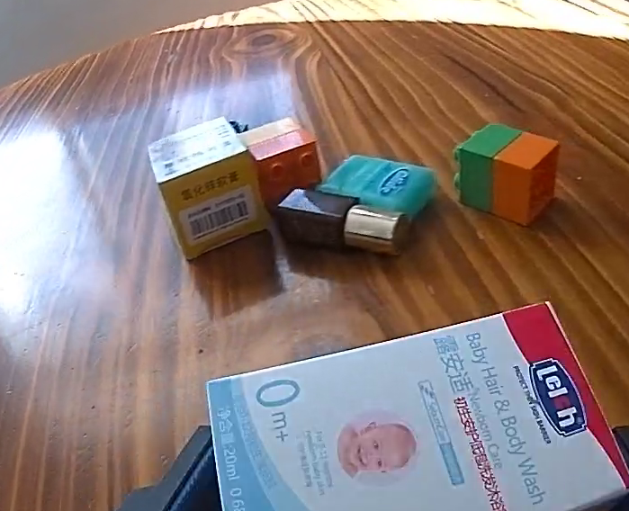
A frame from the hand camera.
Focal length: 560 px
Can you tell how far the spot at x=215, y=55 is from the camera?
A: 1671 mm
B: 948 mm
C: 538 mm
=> C: 538 mm
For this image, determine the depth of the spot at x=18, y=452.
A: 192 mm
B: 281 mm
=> A: 192 mm
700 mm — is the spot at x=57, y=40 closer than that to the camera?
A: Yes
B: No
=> B: No
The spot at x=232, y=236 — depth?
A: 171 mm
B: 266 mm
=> B: 266 mm
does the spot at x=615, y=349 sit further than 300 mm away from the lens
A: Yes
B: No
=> B: No
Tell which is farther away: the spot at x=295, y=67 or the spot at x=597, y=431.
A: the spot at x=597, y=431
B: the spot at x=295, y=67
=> B: the spot at x=295, y=67
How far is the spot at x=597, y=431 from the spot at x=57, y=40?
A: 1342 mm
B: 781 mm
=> A: 1342 mm
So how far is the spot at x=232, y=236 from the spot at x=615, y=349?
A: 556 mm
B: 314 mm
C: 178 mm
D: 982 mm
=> C: 178 mm
